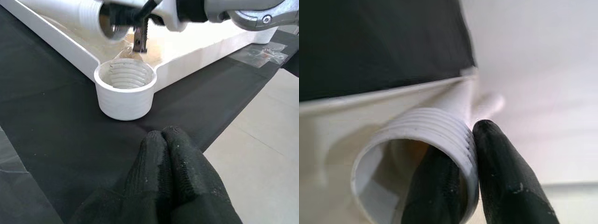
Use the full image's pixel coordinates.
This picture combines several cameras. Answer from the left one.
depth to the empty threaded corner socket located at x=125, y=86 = 228 millimetres
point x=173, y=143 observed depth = 71 millimetres
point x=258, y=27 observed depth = 136 millimetres
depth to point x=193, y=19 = 160 millimetres
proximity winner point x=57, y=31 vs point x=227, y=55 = Point x=57, y=31
